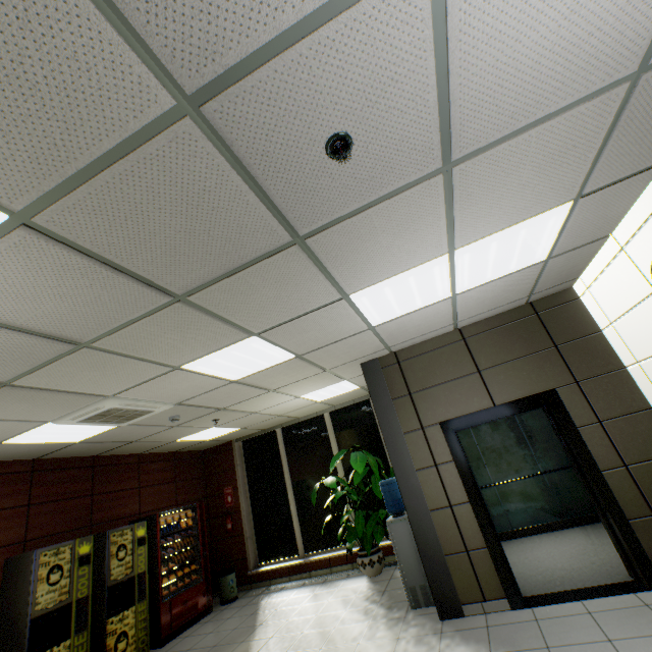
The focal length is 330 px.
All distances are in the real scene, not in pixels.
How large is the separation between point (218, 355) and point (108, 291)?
4.88ft

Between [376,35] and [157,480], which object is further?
[157,480]

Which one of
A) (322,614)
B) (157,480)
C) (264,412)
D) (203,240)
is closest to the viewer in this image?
(203,240)

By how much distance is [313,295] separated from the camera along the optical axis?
2.89 metres

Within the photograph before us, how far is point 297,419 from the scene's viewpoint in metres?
8.20

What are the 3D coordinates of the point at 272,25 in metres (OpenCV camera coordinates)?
(-0.19, -1.04, 1.13)

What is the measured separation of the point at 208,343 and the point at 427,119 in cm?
260

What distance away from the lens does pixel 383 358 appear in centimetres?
511

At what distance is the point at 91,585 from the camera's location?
191 inches

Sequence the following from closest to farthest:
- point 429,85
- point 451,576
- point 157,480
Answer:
point 429,85 → point 451,576 → point 157,480

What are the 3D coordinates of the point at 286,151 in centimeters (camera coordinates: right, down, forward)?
(-19, -84, 157)

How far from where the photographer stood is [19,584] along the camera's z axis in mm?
4363

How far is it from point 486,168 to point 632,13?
0.79 m

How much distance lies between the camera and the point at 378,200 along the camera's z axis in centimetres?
204

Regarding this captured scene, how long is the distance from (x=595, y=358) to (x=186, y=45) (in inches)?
200

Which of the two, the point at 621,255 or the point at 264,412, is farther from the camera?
the point at 264,412

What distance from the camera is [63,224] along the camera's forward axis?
1.62 m

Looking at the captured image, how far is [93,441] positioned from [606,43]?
7.16m

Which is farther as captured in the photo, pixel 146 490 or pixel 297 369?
pixel 146 490

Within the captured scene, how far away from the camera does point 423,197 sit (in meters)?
2.10

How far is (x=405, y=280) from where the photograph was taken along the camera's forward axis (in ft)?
10.1

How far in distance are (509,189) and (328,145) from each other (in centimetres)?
143

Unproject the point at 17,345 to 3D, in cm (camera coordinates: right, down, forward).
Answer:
(-231, 15, 244)
